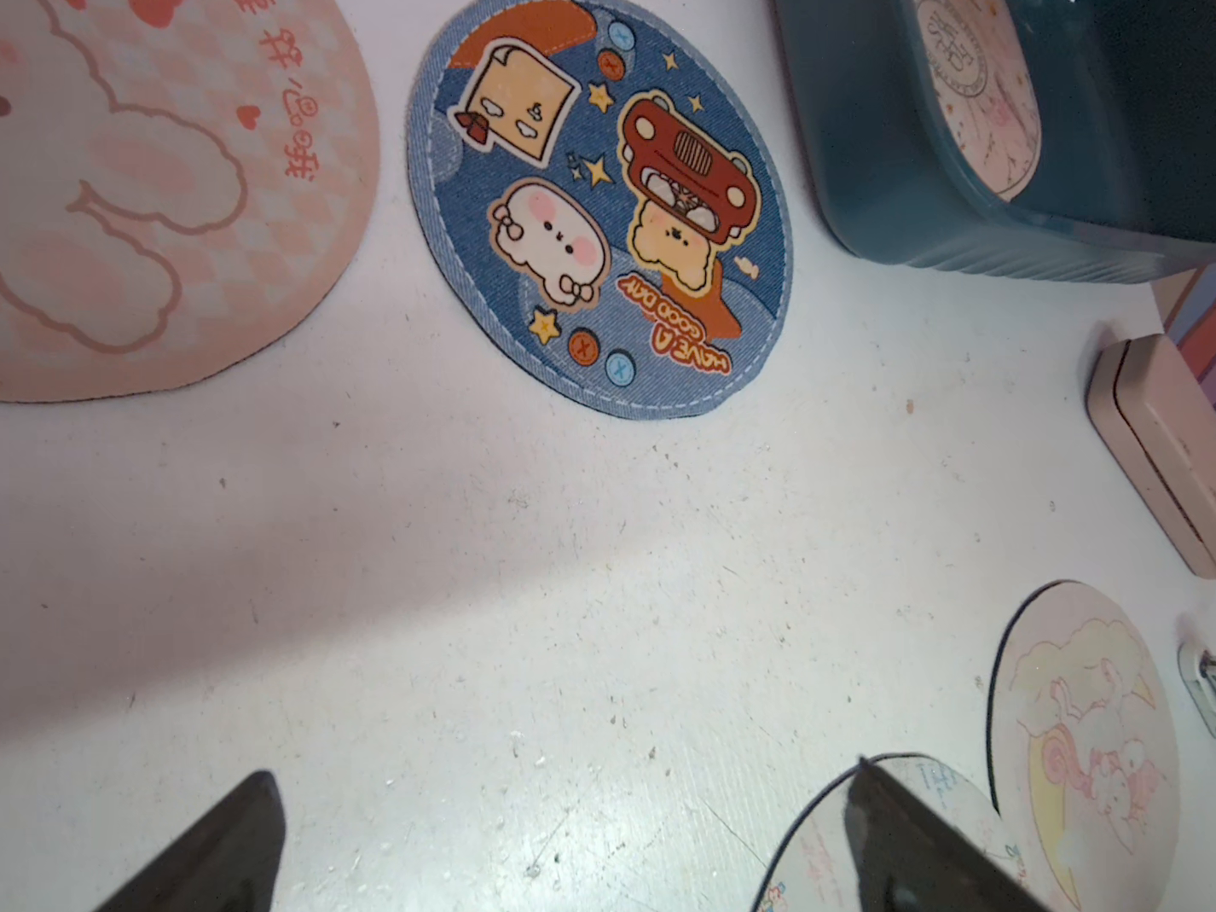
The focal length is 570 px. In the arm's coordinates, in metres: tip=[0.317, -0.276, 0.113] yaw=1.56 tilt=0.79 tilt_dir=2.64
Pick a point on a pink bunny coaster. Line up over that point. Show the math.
Pink bunny coaster: pixel (57, 180)
Where the gripper would land: (423, 710)
Error right in the picture ≈ -0.112 m
Error up in the picture ≈ 0.142 m
Picture right, in the arm's axes = (cos(yaw), sin(yaw)) = (cos(1.56), sin(1.56)) = (0.011, 1.000)
Picture up, in the arm's axes = (-sin(yaw), cos(yaw)) = (-1.000, 0.011)
Move = error right × picture right + error up × picture up = -0.112 × (0.011, 1.000) + 0.142 × (-1.000, 0.011) = (-0.143, -0.110) m
New position = tip + move = (0.317, -0.276) + (-0.143, -0.110) = (0.174, -0.386) m
Length of the move = √((-0.143)² + (-0.110)²) = 0.180 m
Lined up before moving (within 0.02 m)? 0.180 ≥ 0.02, so no
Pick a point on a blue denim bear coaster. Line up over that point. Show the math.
Blue denim bear coaster: pixel (597, 198)
Where the gripper would land: (423, 710)
Error right in the picture ≈ 0.061 m
Error up in the picture ≈ 0.186 m
Picture right, in the arm's axes = (cos(yaw), sin(yaw)) = (cos(1.56), sin(1.56)) = (0.011, 1.000)
Picture up, in the arm's axes = (-sin(yaw), cos(yaw)) = (-1.000, 0.011)
Move = error right × picture right + error up × picture up = 0.061 × (0.011, 1.000) + 0.186 × (-1.000, 0.011) = (-0.185, 0.063) m
New position = tip + move = (0.317, -0.276) + (-0.185, 0.063) = (0.132, -0.213) m
Length of the move = √((-0.185)² + 0.063²) = 0.195 m
Lined up before moving (within 0.02 m)? 0.195 ≥ 0.02, so no
